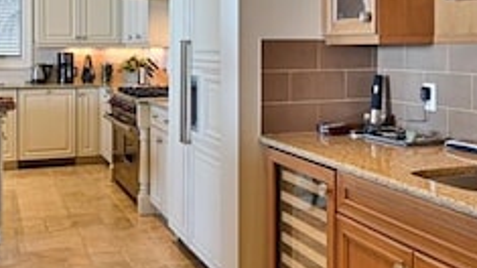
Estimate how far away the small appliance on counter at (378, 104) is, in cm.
300.8
